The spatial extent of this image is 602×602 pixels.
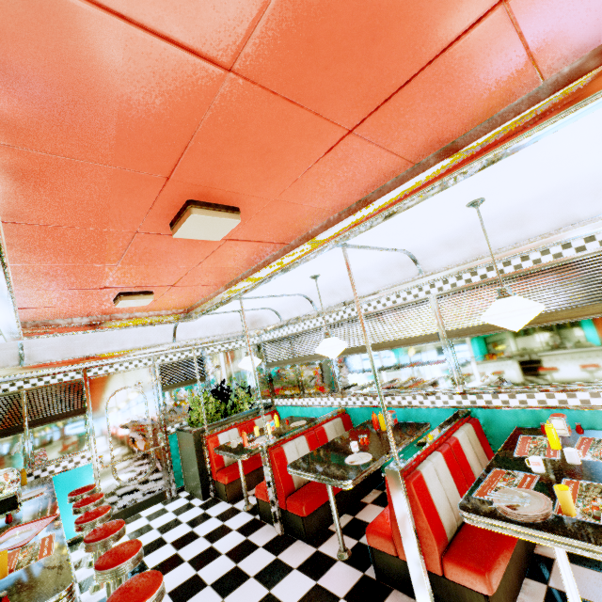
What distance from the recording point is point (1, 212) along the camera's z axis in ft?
4.93

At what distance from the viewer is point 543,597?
7.55 feet

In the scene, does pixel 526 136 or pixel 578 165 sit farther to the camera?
pixel 578 165

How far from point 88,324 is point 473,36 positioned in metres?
4.58

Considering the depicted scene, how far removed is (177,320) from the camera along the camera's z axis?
15.3 feet

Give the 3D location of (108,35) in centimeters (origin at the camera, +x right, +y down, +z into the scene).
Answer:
(-54, -75, 85)

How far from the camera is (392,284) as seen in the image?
4129 mm

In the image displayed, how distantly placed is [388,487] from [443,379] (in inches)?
68.5

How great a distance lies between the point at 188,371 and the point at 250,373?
1.36m

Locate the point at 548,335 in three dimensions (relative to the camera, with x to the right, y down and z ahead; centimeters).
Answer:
(251, 35, 304)

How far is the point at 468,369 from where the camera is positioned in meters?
3.62

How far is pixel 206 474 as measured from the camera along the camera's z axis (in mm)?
5379

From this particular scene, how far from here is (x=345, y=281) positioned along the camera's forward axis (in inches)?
180

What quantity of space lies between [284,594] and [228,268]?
3.23 meters

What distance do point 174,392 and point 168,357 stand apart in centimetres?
73

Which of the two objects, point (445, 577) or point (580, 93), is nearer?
point (580, 93)

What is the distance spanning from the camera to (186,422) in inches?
245

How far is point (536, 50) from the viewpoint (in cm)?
124

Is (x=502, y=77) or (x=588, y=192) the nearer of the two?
(x=502, y=77)

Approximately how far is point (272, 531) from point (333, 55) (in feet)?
15.8

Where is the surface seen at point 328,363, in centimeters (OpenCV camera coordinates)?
(49, 111, 533)

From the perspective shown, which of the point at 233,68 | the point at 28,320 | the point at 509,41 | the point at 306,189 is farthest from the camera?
the point at 28,320

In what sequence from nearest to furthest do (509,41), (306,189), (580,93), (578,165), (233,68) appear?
(233,68)
(509,41)
(580,93)
(306,189)
(578,165)
